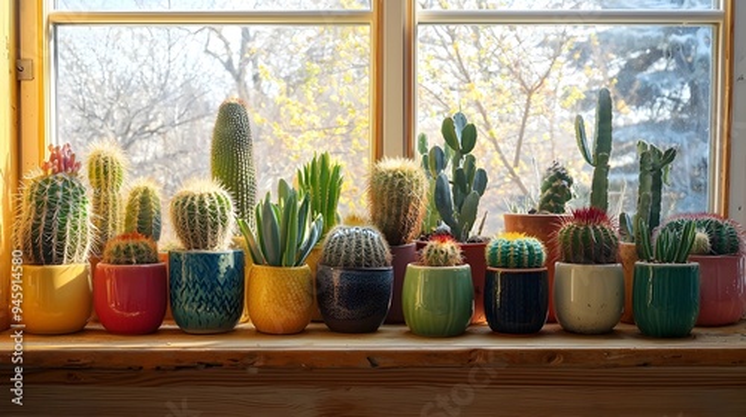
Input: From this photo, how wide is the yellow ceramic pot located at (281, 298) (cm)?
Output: 8.2
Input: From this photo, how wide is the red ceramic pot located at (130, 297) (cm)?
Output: 9.1
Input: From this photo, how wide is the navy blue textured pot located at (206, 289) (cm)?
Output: 9.1
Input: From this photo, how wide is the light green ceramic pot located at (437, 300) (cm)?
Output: 9.3
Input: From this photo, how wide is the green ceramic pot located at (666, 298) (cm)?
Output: 8.3
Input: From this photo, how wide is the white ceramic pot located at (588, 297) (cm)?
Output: 9.8
